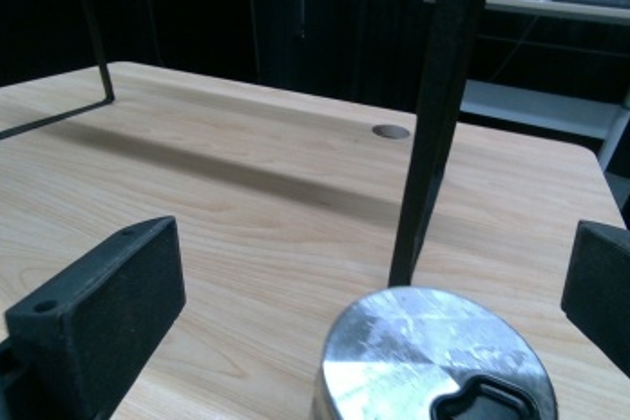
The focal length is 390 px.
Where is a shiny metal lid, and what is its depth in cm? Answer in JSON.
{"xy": [417, 343], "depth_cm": 9.7}
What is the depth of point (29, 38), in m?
1.11
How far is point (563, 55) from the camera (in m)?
1.63
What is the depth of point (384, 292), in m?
0.11
